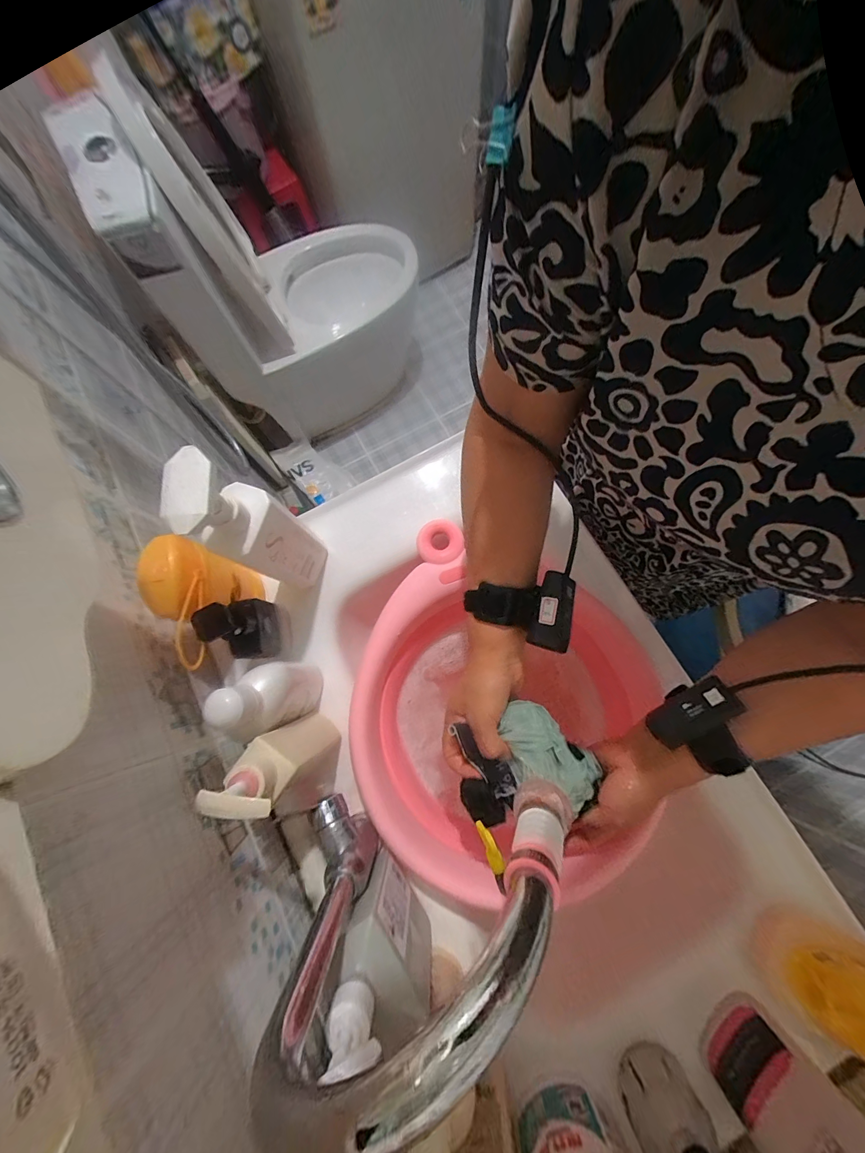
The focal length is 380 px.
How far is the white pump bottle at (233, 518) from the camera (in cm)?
38.6
